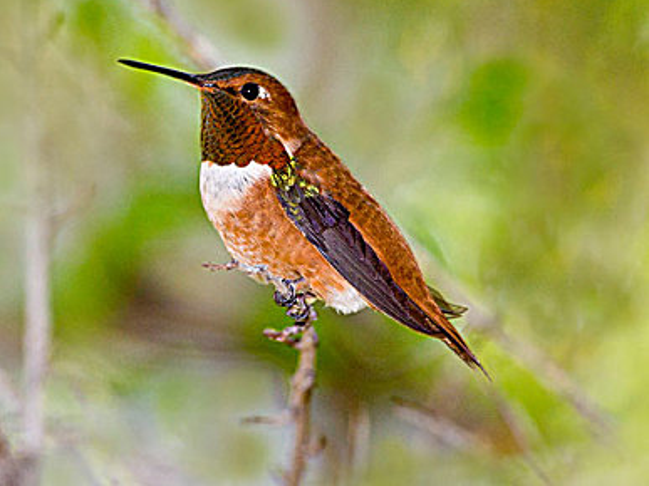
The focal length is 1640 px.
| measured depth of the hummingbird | 26.5 centimetres. |
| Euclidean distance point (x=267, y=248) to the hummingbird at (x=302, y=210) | 1.2 centimetres. |
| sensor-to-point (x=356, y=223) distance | 27.0 centimetres. |
